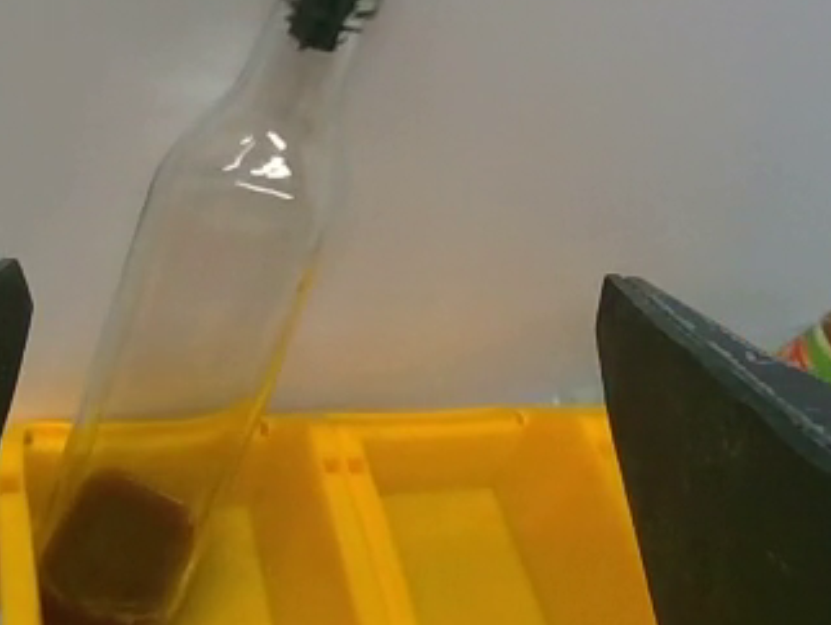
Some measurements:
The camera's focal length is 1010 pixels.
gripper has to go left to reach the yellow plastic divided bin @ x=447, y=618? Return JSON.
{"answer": false}
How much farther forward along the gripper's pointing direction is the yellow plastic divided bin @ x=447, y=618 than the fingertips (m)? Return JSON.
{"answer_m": 0.042}
